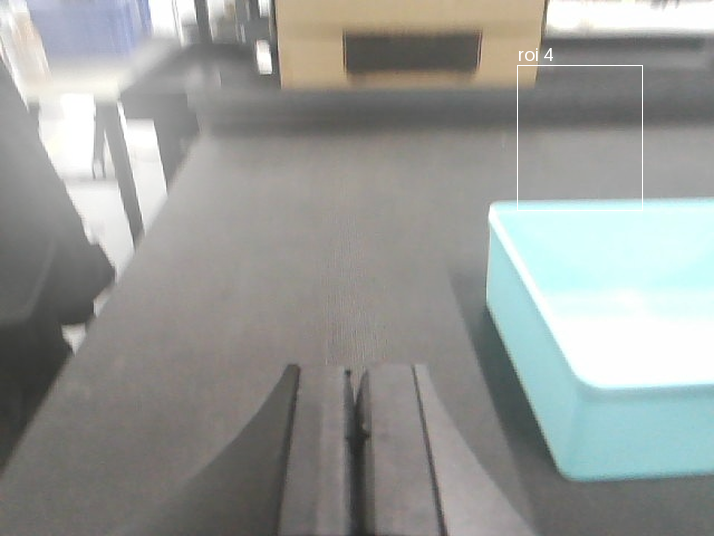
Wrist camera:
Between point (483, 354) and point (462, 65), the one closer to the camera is point (483, 354).
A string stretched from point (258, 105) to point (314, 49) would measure 142 mm.
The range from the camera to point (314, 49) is 987 mm.
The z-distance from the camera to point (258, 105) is 1012 mm.
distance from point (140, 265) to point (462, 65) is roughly 680 mm
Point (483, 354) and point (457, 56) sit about 674 mm from each other.
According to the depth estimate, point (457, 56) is 1005 mm from the camera.
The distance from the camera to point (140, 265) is 653 mm.
